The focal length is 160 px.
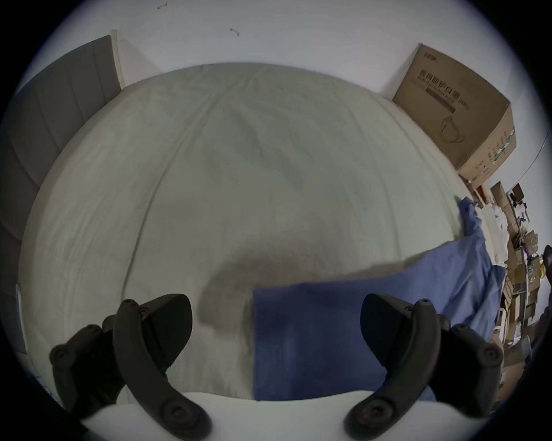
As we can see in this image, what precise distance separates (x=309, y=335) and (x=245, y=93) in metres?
0.40

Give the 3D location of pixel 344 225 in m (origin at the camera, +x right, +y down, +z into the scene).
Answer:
(0.066, 0.004, 0.149)

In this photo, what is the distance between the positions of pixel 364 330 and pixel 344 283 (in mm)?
51

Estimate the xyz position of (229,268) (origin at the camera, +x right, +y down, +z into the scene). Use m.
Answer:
(-0.035, 0.036, 0.117)

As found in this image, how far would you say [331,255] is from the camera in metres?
0.13

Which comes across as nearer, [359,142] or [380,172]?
[380,172]

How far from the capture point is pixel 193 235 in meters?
0.12

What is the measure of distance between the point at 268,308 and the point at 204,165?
0.15 m

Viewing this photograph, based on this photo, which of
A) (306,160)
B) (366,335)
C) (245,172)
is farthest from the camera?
(306,160)

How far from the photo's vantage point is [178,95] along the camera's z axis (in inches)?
10.02

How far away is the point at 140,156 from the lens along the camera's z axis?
157mm

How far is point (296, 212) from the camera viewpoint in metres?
0.15

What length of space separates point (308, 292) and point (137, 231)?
0.522ft

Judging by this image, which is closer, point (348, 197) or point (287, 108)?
point (348, 197)

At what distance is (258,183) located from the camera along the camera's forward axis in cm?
15.8

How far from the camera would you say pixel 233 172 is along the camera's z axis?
0.16m

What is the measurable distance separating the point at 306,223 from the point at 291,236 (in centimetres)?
2.0

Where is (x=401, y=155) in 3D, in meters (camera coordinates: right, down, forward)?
(0.258, -0.135, 0.253)

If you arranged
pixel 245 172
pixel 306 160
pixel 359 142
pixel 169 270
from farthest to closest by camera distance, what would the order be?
pixel 359 142
pixel 306 160
pixel 245 172
pixel 169 270

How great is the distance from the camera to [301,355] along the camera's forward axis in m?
0.09

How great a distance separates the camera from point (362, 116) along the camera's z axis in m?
0.31

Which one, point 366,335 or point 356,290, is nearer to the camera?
point 366,335

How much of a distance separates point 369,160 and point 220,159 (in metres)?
0.21
